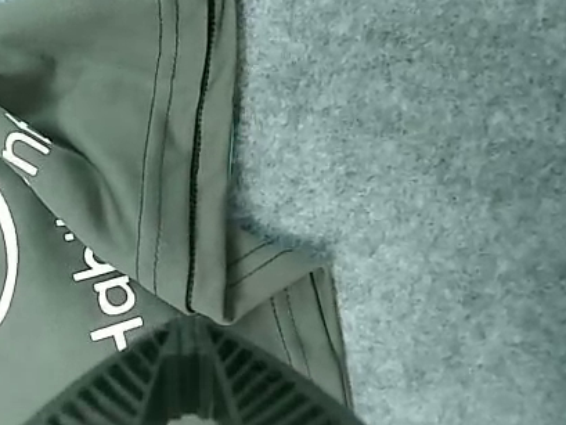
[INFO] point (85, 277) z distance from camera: 22cm
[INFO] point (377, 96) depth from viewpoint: 24cm
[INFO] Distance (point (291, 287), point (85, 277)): 8cm
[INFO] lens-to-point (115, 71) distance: 23cm
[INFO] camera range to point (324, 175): 24cm
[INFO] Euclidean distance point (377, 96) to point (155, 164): 9cm
